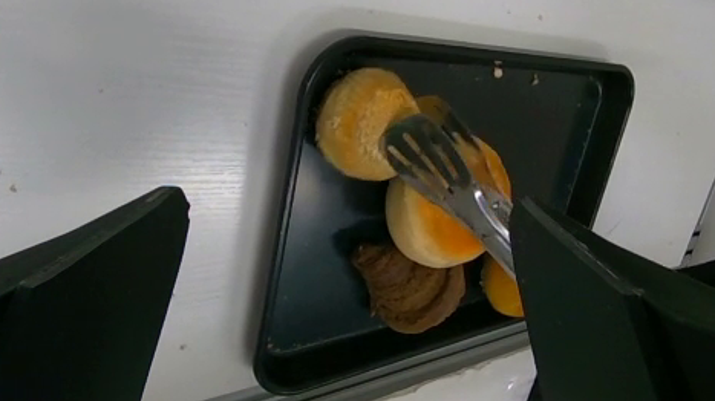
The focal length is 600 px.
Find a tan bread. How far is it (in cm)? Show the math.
Pixel: (363, 101)
Opposite edges: (346, 175), (382, 69)
Size in the image = √((382 - 346)² + (175 - 69)²) = 112 px
Physical size ≈ 6.4 cm
Depth = focal length · physical size / size in the image = 600 · 6.4 / 112 = 34.3 cm
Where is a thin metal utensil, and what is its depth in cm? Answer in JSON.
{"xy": [421, 153], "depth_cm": 32.8}
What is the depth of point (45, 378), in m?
0.082
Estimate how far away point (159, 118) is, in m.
0.298
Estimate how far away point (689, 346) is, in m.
0.071
